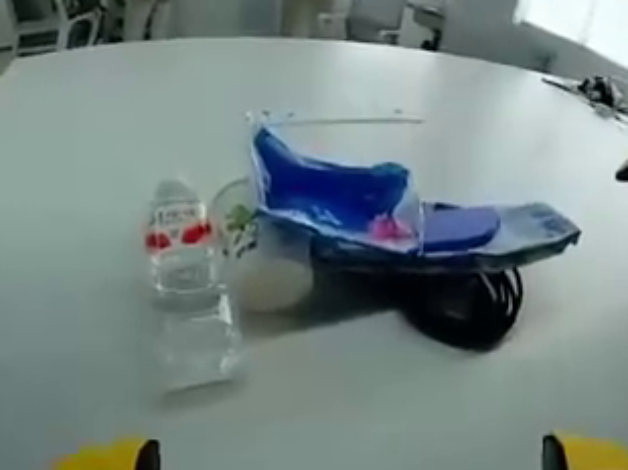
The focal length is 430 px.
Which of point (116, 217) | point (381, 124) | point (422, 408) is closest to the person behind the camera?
point (422, 408)

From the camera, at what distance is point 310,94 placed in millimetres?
696

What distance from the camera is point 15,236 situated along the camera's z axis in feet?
1.035

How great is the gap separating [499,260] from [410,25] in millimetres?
3371

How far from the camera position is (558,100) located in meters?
1.127

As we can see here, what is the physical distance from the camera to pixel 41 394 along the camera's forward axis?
208 millimetres

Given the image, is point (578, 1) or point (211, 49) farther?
point (578, 1)

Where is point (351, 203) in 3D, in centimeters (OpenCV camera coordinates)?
(2.7, -2.3, 31.3)

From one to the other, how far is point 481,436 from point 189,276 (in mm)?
200

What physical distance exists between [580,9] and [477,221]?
2.738 m

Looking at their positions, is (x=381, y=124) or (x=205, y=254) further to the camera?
(x=381, y=124)

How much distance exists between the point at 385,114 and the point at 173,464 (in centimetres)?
59.8

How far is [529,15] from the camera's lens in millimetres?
2422

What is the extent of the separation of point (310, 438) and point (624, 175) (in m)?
0.308

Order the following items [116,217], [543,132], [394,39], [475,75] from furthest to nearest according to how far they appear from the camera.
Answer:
[394,39]
[475,75]
[543,132]
[116,217]

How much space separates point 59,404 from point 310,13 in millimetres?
3702

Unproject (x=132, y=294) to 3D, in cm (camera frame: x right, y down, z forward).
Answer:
(-13.2, 4.2, 28.8)

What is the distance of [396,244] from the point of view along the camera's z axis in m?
0.305

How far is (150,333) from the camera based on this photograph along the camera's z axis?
0.861 feet

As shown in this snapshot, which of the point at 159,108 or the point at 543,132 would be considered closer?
the point at 159,108

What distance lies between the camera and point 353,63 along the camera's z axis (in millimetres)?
943

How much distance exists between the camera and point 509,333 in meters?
0.304

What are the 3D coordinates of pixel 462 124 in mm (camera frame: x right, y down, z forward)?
(258, -197, 701)
